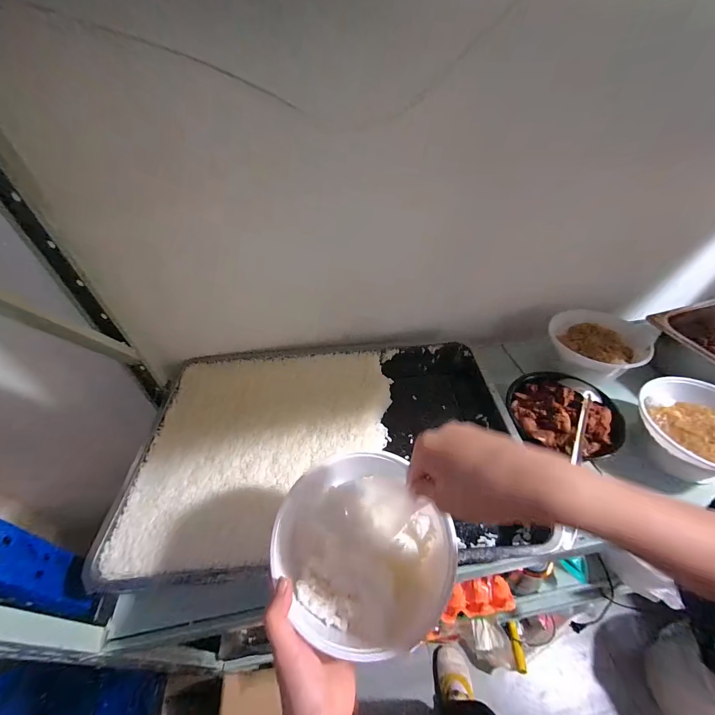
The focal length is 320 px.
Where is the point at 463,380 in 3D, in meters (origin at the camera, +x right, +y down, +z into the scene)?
(0.206, 0.045, 0.616)

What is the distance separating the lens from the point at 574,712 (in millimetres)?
1011

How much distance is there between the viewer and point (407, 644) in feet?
0.875

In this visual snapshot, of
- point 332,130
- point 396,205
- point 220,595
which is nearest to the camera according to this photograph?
point 220,595

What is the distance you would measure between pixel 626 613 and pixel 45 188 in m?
1.809

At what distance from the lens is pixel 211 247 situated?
1.894ft

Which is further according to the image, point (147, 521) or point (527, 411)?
point (527, 411)

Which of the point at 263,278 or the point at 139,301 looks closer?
the point at 139,301

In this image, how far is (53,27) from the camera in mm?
348

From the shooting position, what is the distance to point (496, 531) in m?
0.438

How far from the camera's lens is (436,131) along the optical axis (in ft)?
1.935

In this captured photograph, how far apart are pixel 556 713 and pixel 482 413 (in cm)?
121.1

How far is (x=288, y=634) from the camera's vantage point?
24.7 centimetres

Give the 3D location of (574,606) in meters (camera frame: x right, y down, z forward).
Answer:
(0.734, 0.840, 1.075)

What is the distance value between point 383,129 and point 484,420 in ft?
1.851

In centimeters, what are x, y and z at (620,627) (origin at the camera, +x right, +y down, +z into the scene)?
(89.6, 92.2, 108.5)

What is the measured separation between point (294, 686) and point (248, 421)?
370mm

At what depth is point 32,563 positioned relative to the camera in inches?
14.63

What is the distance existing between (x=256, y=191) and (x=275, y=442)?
0.447 m

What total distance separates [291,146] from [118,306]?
0.401 meters

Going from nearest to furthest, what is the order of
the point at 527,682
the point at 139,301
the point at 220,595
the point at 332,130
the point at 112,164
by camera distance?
the point at 220,595, the point at 112,164, the point at 139,301, the point at 332,130, the point at 527,682

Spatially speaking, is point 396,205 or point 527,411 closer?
point 527,411

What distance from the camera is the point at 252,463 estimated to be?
19.22 inches
